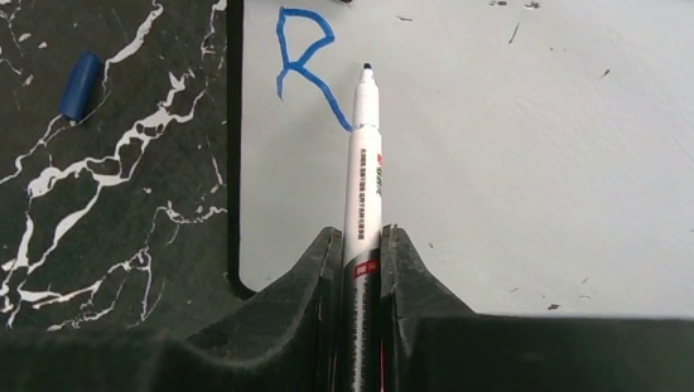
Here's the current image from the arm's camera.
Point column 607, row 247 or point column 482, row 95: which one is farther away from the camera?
Point column 607, row 247.
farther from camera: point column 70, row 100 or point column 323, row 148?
Point column 70, row 100.
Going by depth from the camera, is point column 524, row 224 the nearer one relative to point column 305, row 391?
Nope.
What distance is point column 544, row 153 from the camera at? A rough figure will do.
Approx. 232 millimeters.
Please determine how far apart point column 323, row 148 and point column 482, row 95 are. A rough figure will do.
Approx. 70 millimeters.
